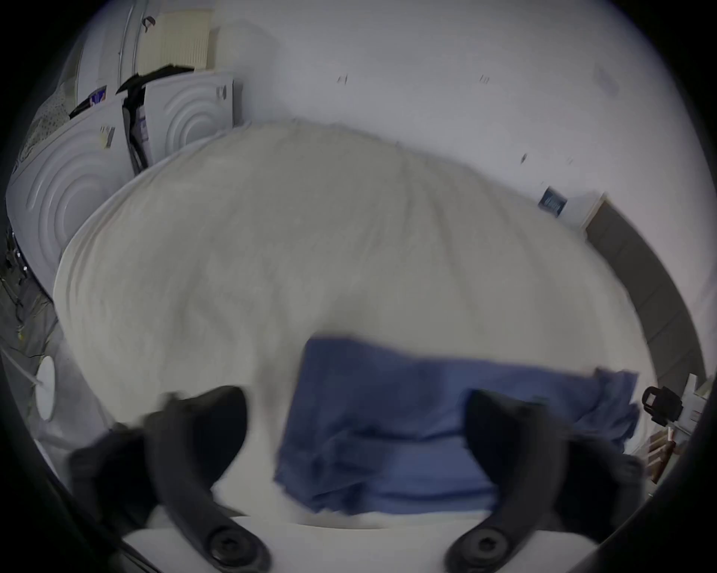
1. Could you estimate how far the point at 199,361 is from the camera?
Seen from the camera, the point at 199,361 lies at a depth of 15.3 cm.
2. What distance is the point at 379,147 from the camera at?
From the lens, the point at 379,147 is about 66.4 cm away.
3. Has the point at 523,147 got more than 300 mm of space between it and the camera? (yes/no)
yes
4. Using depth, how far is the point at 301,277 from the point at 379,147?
The point at 301,277 and the point at 379,147 sit about 67.4 cm from each other.
